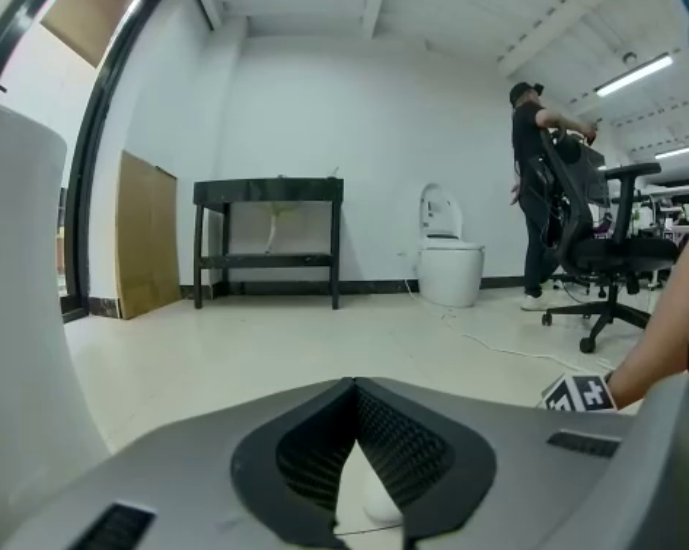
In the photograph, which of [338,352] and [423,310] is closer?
[338,352]

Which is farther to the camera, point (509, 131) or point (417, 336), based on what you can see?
point (509, 131)

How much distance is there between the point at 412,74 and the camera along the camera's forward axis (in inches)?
69.91

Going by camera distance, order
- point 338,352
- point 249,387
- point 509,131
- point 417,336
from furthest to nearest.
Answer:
1. point 509,131
2. point 417,336
3. point 338,352
4. point 249,387

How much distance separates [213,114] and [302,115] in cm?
80.3

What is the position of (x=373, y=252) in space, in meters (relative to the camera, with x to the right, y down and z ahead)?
(0.264, -0.205, 1.971)

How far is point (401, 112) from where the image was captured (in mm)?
1822

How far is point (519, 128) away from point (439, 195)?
93.7 centimetres

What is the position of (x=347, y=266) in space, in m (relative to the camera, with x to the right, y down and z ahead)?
(0.026, -0.072, 1.963)

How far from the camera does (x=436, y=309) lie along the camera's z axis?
1.45 metres

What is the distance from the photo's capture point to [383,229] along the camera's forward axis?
1.95m

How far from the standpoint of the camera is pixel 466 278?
1.41 metres

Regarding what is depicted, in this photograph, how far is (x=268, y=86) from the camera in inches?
65.72

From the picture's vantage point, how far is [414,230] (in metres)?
1.98

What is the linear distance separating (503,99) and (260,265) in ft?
10.99

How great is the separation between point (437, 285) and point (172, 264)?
2.10 metres

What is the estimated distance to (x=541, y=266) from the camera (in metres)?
1.23

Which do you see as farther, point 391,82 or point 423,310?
point 391,82

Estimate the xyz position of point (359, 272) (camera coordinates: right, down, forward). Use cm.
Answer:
(13.2, -2.0, 198.0)

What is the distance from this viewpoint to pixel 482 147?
6.383 ft

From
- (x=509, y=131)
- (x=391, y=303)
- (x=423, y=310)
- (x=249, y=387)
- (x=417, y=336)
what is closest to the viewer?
(x=249, y=387)

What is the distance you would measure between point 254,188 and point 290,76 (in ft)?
4.73

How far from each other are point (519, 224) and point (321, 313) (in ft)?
7.99
